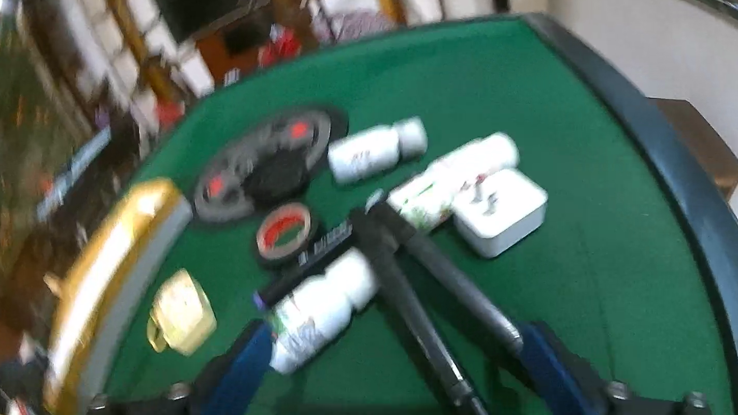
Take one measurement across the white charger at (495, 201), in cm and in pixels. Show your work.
Actual span ≈ 4.2 cm
Edges: (482, 181), (520, 239)
Span in the image = √((520 − 482)² + (239 − 181)²) = 69 px
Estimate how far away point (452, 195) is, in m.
0.191
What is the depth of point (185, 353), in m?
0.190
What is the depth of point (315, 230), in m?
0.220
